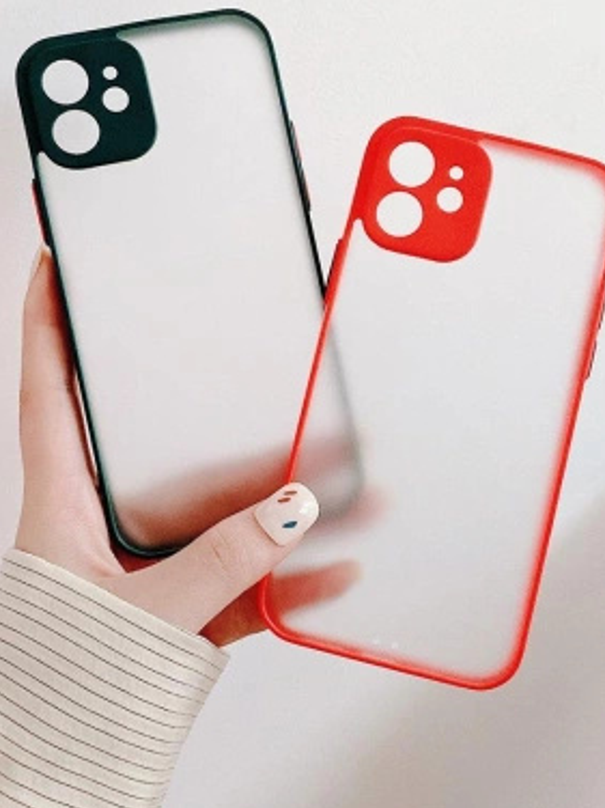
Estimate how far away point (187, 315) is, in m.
0.282
